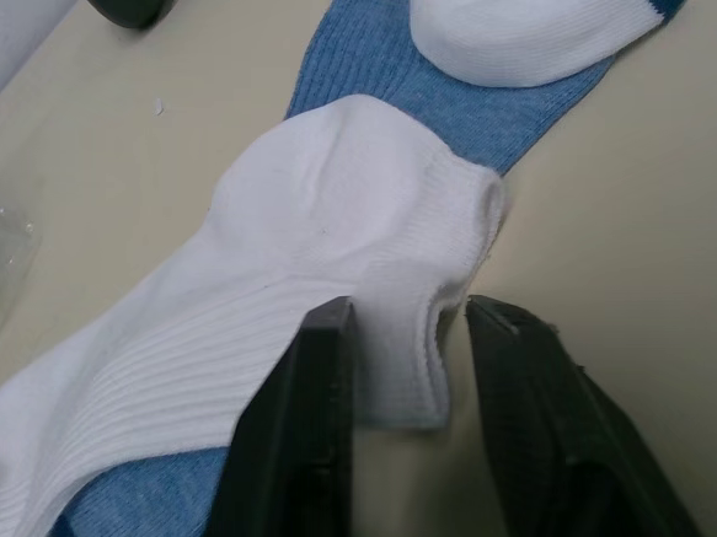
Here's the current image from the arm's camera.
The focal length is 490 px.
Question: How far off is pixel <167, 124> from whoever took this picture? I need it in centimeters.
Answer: Depth: 22.5 centimeters.

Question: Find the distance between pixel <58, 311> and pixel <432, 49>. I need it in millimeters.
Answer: About 175 millimeters, straight-line.

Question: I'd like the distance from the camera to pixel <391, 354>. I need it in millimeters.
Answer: Pixel <391, 354> sits about 90 millimeters away.

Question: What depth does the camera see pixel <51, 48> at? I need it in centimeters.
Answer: 43.1 centimeters, roughly.

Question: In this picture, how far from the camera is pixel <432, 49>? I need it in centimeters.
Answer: Somewhere near 13.1 centimeters.

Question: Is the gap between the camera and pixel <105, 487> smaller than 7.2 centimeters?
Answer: No

